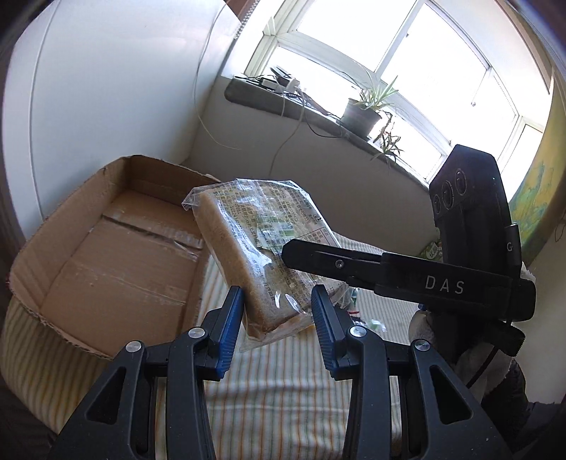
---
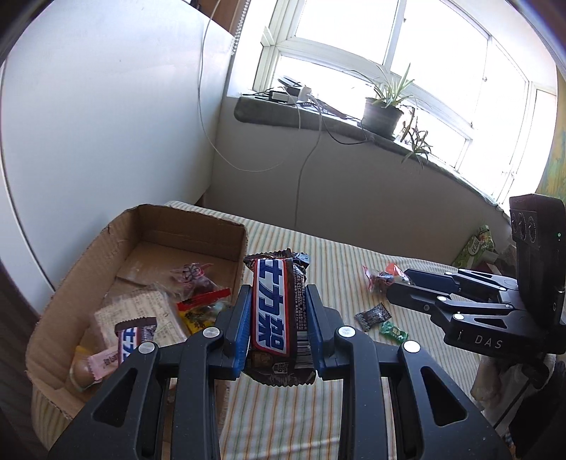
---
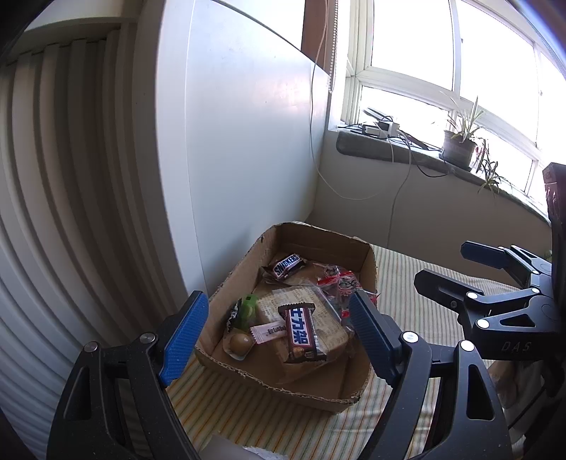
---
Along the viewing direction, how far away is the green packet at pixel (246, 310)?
24.4 cm

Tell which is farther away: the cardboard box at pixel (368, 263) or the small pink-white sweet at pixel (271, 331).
the cardboard box

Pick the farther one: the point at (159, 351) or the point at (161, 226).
the point at (161, 226)

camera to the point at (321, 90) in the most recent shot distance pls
52.1 cm

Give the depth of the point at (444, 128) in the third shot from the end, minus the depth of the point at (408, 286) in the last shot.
91.0 cm

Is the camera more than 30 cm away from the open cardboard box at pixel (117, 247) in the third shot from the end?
no

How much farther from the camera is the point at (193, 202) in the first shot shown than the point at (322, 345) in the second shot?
7.1 cm

